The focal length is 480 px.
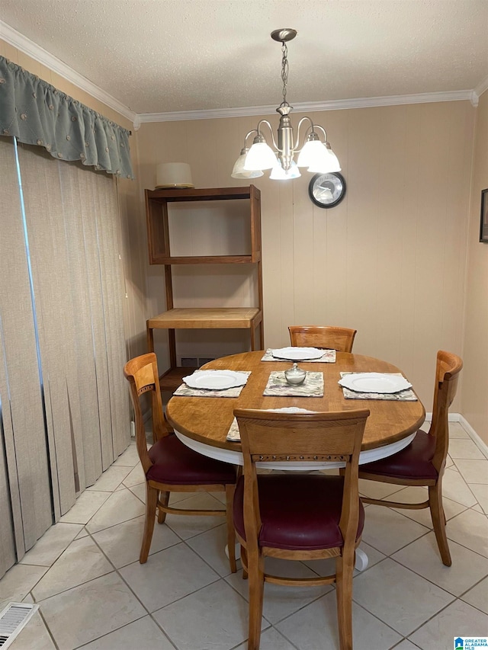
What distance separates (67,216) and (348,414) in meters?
1.96

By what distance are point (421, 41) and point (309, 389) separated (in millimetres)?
1864

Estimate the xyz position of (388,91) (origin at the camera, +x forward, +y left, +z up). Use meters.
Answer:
(3.25, -0.99, 1.60)

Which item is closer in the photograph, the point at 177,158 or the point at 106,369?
the point at 106,369

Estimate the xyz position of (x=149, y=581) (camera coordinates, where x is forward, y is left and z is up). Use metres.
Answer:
(2.07, 0.41, -1.11)

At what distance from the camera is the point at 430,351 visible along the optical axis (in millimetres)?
3635

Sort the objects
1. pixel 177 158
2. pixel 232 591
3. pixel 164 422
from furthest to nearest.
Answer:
pixel 177 158 → pixel 164 422 → pixel 232 591

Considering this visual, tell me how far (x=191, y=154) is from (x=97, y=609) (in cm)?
302

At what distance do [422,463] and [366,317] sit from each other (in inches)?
68.3

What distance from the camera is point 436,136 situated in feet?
11.1

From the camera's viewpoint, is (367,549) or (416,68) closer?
(367,549)

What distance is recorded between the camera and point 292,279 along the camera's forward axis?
369 cm

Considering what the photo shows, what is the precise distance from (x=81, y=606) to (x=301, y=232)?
8.97 ft

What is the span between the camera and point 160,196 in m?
3.26

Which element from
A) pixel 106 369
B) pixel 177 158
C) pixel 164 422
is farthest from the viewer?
pixel 177 158

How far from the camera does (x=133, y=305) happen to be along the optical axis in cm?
360

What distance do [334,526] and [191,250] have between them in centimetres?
257

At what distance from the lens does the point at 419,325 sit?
3.62 meters

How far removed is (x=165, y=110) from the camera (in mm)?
3508

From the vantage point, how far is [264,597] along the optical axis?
6.48ft

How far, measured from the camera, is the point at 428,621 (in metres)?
1.80

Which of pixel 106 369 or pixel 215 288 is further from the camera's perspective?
pixel 215 288

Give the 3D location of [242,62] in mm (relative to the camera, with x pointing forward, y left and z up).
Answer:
(2633, 11, 1454)
